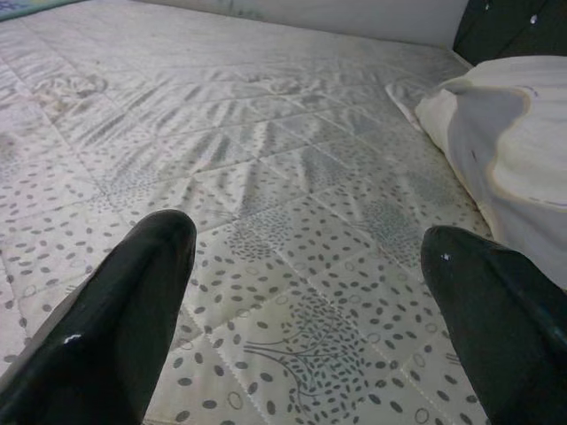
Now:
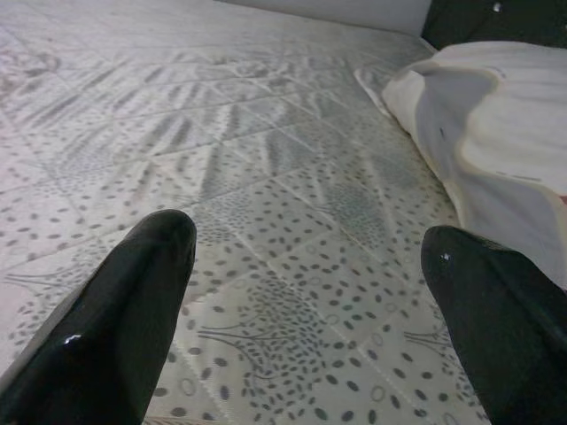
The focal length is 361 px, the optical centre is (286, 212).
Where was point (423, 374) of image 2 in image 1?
[467, 398]
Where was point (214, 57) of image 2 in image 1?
[249, 74]
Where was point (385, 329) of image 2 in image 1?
[427, 350]
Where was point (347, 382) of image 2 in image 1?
[391, 403]
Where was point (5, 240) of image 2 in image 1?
[65, 253]
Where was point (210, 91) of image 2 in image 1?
[246, 109]
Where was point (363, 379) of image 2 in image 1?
[406, 400]
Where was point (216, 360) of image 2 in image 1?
[262, 375]
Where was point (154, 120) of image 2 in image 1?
[195, 138]
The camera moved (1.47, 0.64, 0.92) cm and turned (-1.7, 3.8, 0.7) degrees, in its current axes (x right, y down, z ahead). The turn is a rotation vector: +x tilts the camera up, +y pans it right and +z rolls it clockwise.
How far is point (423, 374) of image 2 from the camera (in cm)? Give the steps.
Match in image 1: (467, 398)
Lens distortion: small
With the camera's turn undone = (467, 398) rotated by (1.7, -3.8, -0.7) degrees = (438, 377)
Parallax in x = 438 - 423 = 15 px
Pixels from centre = 438 - 286 = 152 px
Depth = (focal length × move right - pixels from centre × move ahead) / parallax = (361 × 1.47 - 152 × 0.92) / 15 = (530.67 - 139.84) / 15 = 390.83 / 15 = 26.1 cm
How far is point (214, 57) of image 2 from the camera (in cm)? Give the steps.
Match in image 1: (249, 74)
Lens distortion: small
With the camera's turn undone = (249, 74) rotated by (1.7, -3.8, -0.7) degrees = (222, 61)
Parallax in x = 222 - 214 = 8 px, too small to triangulate
Depth ≈ 74.5 cm
